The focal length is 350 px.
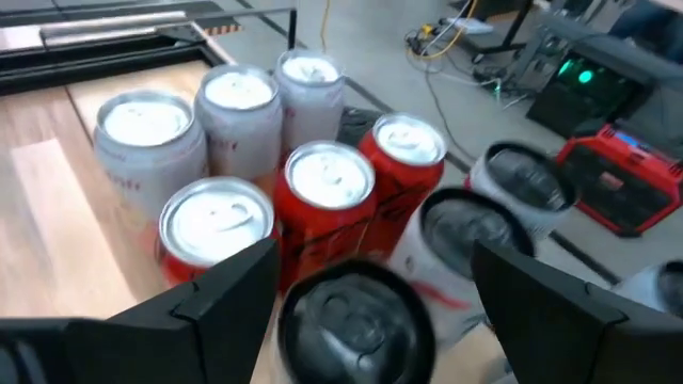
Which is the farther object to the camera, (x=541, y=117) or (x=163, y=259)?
(x=541, y=117)

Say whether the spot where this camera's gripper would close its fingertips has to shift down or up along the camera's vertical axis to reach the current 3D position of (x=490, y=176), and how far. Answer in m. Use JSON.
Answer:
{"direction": "up", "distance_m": 0.028}

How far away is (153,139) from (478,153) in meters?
2.061

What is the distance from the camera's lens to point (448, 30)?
2.968 metres

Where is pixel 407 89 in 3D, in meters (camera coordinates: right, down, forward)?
(0.424, -0.720, 2.372)

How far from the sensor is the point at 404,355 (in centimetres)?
11.5

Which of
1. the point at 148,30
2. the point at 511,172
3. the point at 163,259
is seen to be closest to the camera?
the point at 163,259

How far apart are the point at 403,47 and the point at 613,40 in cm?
137.0

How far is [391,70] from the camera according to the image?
98.25 inches

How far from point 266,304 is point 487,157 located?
0.488ft

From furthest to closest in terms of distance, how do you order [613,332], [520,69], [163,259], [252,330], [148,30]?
[520,69] → [148,30] → [163,259] → [252,330] → [613,332]

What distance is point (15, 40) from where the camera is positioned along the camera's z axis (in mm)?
493

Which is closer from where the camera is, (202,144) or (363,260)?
(363,260)

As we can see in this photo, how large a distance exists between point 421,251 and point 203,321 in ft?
0.337

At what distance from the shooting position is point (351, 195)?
199 millimetres

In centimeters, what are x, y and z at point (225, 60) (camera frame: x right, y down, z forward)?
(-19.1, -21.4, 55.1)

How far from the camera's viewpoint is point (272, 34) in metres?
2.507

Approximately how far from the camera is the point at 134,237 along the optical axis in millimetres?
339

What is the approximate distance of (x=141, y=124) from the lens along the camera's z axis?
20.8 cm

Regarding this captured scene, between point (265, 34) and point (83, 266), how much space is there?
2515 mm

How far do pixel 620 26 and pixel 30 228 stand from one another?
114.67 inches

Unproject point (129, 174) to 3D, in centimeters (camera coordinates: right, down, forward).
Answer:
(-13.0, -1.2, 20.7)

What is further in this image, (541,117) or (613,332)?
(541,117)

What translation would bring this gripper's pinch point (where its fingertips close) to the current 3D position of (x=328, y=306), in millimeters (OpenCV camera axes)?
(-16, 20, 10)

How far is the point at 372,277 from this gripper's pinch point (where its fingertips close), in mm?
26

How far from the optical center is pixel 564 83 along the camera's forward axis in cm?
220.0

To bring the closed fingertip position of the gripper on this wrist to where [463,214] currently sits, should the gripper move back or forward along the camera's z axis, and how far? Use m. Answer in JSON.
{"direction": "forward", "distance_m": 0.050}
